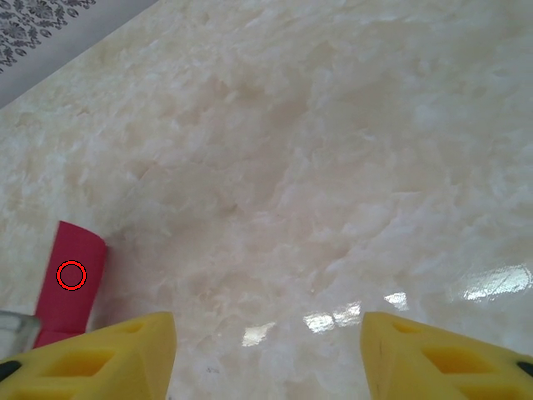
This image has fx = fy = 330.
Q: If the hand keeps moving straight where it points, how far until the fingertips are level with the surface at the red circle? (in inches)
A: 7.2 inches
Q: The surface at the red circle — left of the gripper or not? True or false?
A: true
